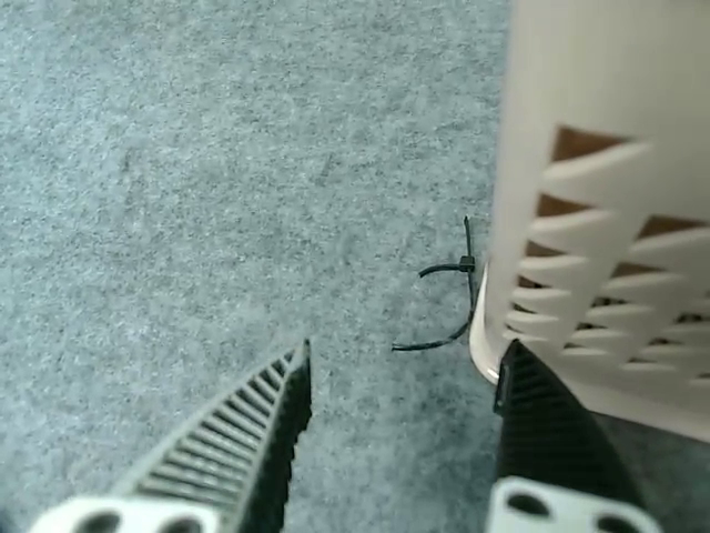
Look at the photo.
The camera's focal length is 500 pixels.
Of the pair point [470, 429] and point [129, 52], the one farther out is point [129, 52].
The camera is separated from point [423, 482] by 16.9 centimeters.
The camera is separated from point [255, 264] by 21.8 centimeters.
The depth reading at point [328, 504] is 17.1 centimeters.
